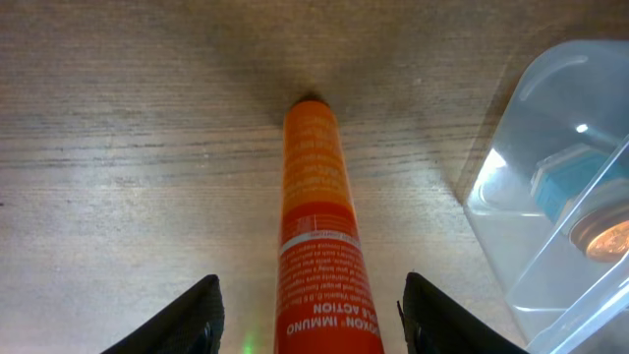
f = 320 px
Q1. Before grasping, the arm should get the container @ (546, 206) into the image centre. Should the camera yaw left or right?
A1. right

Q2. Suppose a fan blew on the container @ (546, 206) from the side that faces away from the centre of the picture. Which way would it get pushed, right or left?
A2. left

